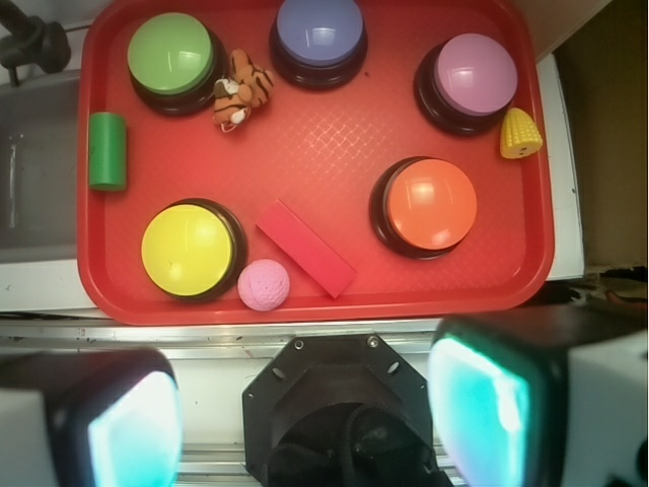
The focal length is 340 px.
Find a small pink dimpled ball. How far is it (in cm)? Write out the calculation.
Pixel: (265, 285)
Endpoints: (237, 285), (289, 285)
Apparent size = 289 − 237 = 52 px
Real size ≈ 4.1 cm
Distance = focal length × real size / apparent size = 340 × 4.1 / 52 = 26.8 cm
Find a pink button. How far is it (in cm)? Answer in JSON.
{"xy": [477, 74], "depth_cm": 26.0}
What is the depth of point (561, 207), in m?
0.295
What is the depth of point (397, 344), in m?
0.278
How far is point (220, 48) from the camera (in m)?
0.266
